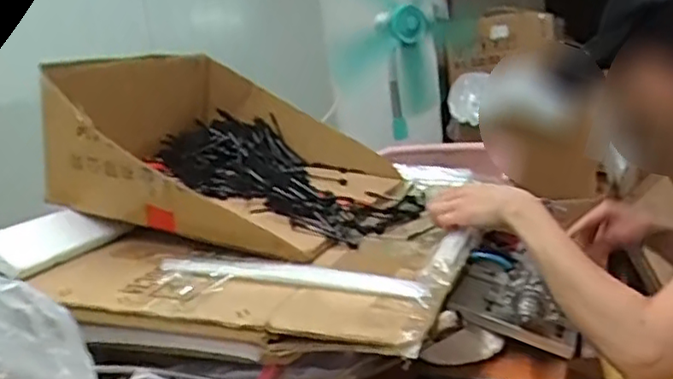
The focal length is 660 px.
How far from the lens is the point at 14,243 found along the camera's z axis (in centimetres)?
83.1

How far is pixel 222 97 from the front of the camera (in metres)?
1.26

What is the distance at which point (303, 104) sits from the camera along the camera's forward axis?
2.57 meters

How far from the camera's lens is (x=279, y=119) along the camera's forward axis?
4.100ft

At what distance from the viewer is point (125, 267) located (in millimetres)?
814

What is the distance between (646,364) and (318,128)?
0.73 metres

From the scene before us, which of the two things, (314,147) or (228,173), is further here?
(314,147)

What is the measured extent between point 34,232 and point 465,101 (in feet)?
5.54

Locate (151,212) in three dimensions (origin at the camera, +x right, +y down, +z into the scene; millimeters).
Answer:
(-245, 31, 872)

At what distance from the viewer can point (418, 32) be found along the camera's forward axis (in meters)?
1.59

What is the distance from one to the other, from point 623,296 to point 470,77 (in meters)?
1.74

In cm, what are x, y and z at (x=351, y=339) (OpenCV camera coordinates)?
(1.4, 14.1, 61.7)

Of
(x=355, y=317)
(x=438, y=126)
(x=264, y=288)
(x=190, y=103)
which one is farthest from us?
(x=438, y=126)

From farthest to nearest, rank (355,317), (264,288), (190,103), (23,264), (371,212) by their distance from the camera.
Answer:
(190,103) > (371,212) > (23,264) > (264,288) > (355,317)

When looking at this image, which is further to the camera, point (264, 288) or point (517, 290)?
point (517, 290)

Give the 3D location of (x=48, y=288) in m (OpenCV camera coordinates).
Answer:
(-0.340, 0.116, 0.775)

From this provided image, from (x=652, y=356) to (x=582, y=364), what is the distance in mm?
509

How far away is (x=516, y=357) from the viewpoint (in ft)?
2.60

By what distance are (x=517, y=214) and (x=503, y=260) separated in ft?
0.24

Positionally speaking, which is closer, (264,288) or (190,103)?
(264,288)

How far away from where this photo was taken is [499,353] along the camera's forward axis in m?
0.81

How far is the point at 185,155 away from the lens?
1138mm

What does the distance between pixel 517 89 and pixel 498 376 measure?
1416 mm
